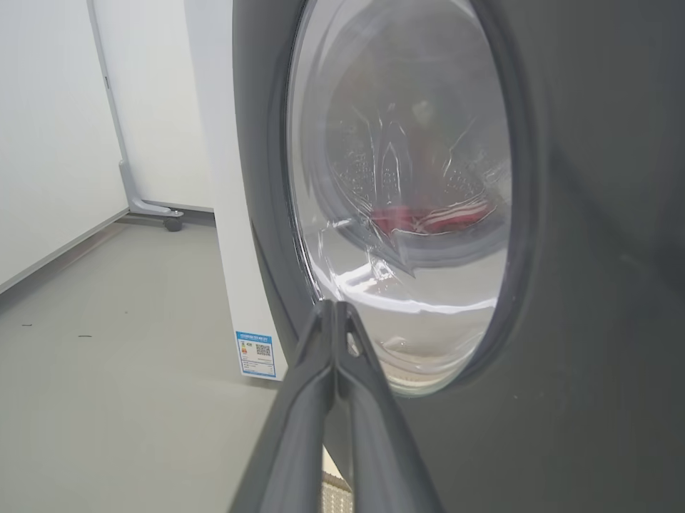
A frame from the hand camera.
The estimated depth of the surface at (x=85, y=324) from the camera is 734 millimeters.
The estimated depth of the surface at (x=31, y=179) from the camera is 797 millimeters.
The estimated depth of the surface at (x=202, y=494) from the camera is 457 millimeters.
